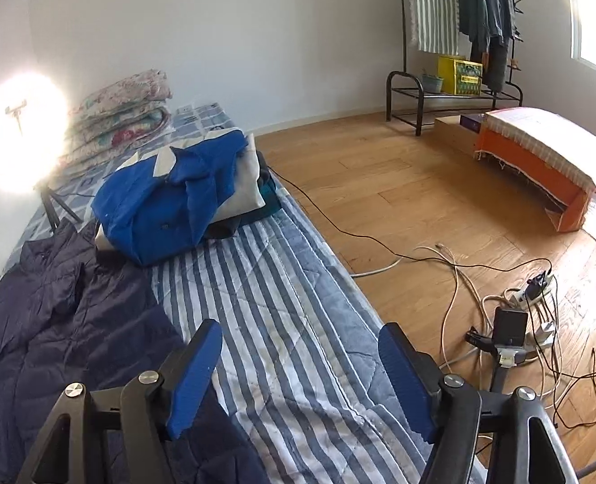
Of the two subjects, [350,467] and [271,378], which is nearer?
[350,467]

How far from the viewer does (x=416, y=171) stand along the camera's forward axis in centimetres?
123.1

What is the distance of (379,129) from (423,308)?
1.381 m

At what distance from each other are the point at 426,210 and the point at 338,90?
122.6cm

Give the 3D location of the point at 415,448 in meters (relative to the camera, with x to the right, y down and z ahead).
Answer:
(0.117, 0.201, 0.195)

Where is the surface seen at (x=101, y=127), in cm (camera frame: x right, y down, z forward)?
(-81.2, -48.8, 85.8)

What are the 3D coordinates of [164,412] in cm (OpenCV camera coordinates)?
(-3.7, 4.8, 6.0)

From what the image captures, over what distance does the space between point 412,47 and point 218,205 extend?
1808 millimetres

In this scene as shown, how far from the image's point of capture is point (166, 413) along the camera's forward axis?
0.196ft

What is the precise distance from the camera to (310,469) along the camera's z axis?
0.190 meters

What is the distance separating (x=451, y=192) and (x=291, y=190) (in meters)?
0.716

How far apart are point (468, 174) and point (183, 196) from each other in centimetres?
138.9

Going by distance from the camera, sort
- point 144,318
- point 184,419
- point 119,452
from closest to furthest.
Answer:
point 184,419
point 119,452
point 144,318

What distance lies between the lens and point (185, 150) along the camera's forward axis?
0.427m

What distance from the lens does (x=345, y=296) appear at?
0.350 m

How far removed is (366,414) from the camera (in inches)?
9.10

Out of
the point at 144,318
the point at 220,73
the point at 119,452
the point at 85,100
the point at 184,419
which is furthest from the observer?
the point at 220,73

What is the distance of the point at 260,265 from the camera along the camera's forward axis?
1.325 feet

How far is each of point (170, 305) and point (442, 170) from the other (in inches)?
53.50

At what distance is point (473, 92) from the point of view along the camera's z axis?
1566mm

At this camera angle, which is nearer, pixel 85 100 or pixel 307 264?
pixel 307 264

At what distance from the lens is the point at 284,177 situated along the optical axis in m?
1.217

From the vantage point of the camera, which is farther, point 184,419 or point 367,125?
point 367,125
